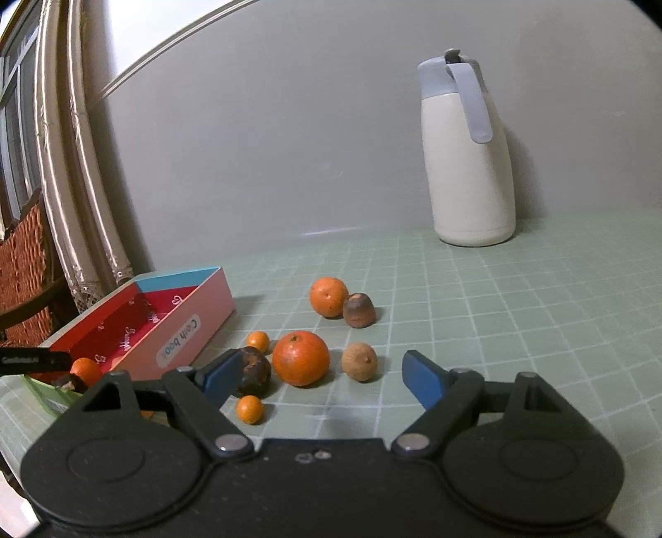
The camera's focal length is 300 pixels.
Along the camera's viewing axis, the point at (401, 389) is 20.0 centimeters out.
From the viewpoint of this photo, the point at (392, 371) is 21.9 centimeters away.
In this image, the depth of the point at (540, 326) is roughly 21.1 centimeters.
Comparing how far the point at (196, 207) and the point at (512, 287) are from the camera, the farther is the point at (196, 207).
